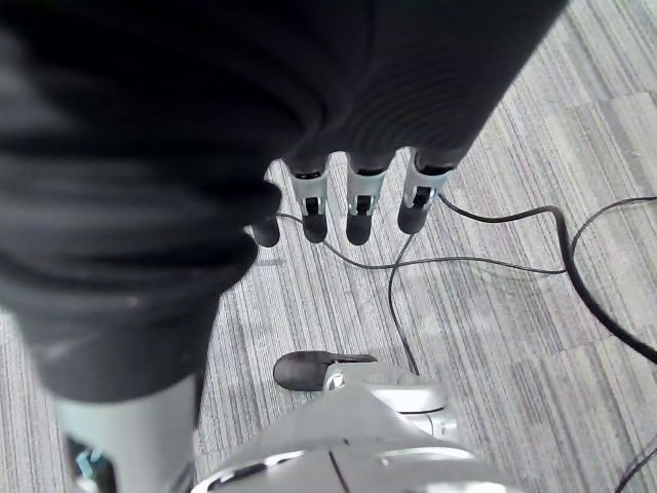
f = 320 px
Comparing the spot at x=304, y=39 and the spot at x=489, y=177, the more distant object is the spot at x=489, y=177.
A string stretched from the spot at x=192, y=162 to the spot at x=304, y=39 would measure 0.027 m.
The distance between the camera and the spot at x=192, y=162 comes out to 0.054 m.
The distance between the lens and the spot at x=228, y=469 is 0.166 m.
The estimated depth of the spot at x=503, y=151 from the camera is 0.638 m.
